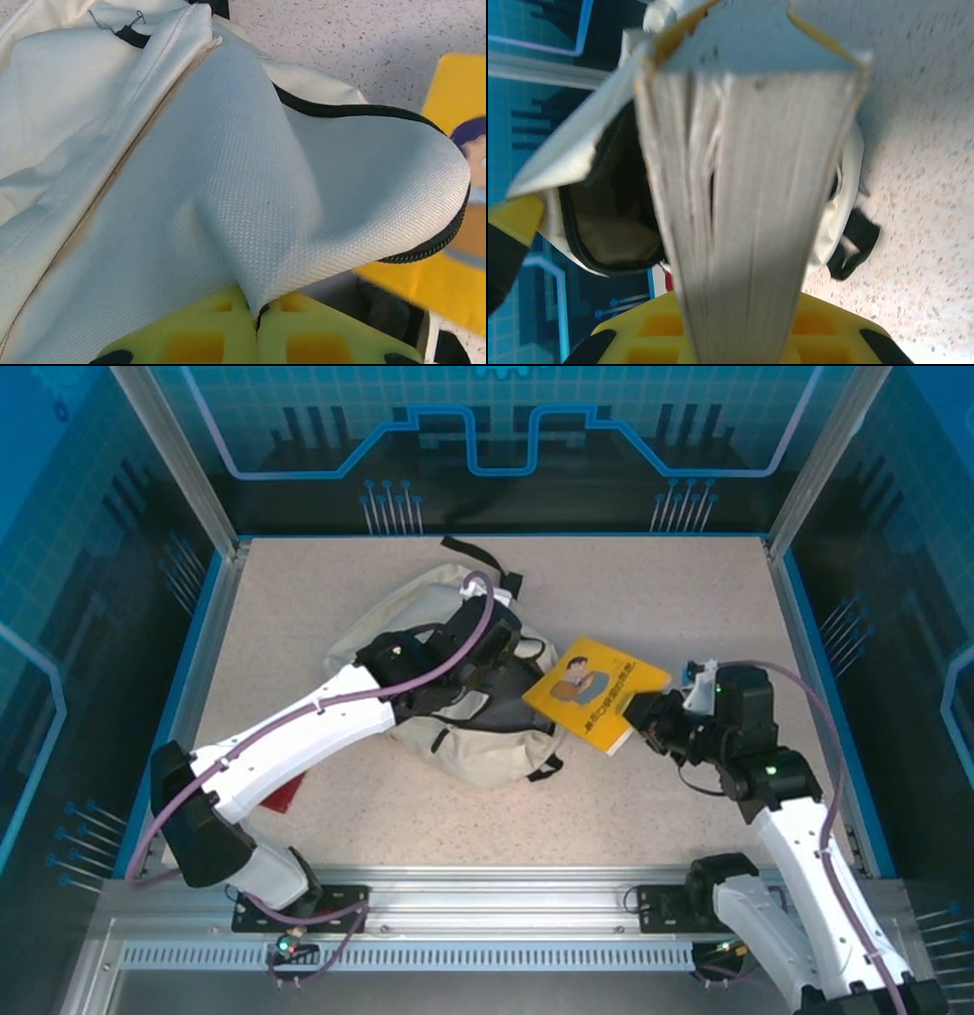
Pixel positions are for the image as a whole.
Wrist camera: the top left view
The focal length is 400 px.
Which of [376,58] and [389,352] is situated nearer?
[389,352]

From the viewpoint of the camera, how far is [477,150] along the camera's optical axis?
21.3 cm

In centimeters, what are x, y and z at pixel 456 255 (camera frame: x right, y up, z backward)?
(11.0, -3.8, -20.4)

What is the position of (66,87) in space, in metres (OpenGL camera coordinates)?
(-0.132, 0.071, -0.299)

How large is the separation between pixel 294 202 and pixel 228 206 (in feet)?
0.053

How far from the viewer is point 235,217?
0.095 metres

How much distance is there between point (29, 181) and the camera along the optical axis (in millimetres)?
292

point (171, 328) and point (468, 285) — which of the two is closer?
point (171, 328)

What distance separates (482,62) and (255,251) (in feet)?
0.709

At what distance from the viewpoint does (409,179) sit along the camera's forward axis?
0.104 metres

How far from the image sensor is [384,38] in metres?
0.396

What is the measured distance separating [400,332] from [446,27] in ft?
1.018

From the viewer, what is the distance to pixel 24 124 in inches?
11.76

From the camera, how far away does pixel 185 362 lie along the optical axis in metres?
0.073

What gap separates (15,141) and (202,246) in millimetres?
254

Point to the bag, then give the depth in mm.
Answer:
(76, 142), 293 mm

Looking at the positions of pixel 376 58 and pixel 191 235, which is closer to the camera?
pixel 191 235

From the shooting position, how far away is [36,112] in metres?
0.299
